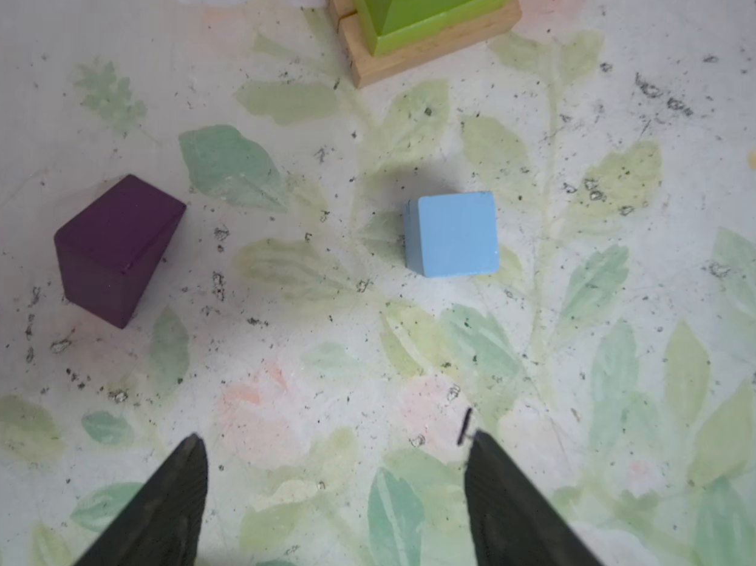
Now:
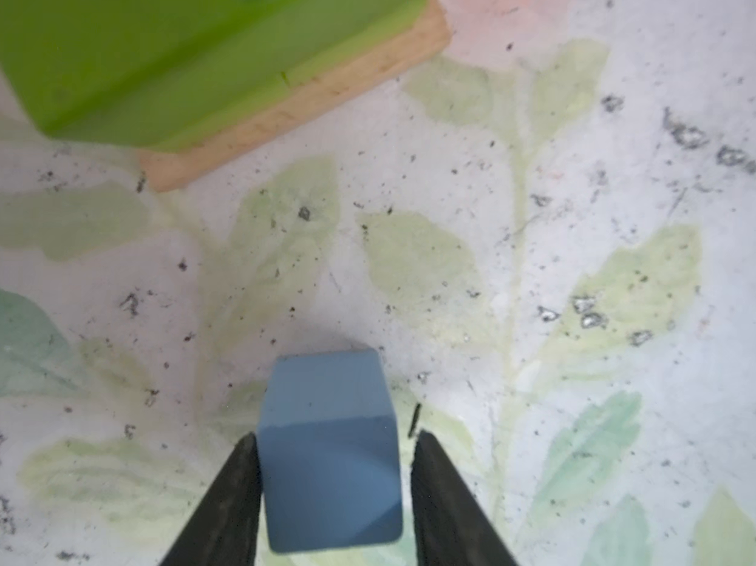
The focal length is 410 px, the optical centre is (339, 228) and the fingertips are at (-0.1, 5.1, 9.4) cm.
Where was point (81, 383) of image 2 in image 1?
[283, 202]
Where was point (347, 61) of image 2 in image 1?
[471, 18]
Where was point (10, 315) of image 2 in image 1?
[247, 154]
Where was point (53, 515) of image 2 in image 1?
[250, 290]
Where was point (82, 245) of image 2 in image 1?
[297, 116]
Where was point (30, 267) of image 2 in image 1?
[264, 126]
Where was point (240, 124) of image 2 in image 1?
[413, 44]
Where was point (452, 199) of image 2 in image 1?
[514, 112]
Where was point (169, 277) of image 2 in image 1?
[345, 141]
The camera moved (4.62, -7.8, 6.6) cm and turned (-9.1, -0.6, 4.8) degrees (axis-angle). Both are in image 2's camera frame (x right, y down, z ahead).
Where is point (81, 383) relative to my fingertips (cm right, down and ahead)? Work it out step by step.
Same point in image 1: (283, 202)
Lens distortion: small
Corrected for the turn = (283, 202) rotated by (9.1, 0.6, -4.8) degrees = (281, 140)
Parallax in y = 140 - 383 = -243 px
Pixels from centre = 140 - 228 = -88 px
Depth = (focal length * move down - pixels from centre * move ahead) / parallax = (410 * (-7.8) - (-88) * 6.6) / (-243) = (-3198 - (-580.8)) / (-243) = -2617.2 / (-243) = 10.8 cm
Right of the camera ~ -6.8 cm
Down from the camera ~ 3.8 cm
Offset = (right, down, depth) - fingertips = (-6.8, 3.8, 10.8) - (-0.1, 5.1, 9.4) = (-6.7, -1.3, 1.4) cm
If I closed now, would that point be between the fingertips? no
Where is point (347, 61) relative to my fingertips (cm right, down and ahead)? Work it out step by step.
Same point in image 1: (471, 18)
Lens distortion: small, but non-square pixels can throw off triangulation
Depth ~ 8.8 cm
Right of the camera ~ 0.2 cm
Down from the camera ~ -3.3 cm
Offset = (right, down, depth) - fingertips = (0.2, -3.3, 8.8) - (-0.1, 5.1, 9.4) = (0.3, -8.4, -0.6) cm
If I closed now, would that point be between the fingertips? no
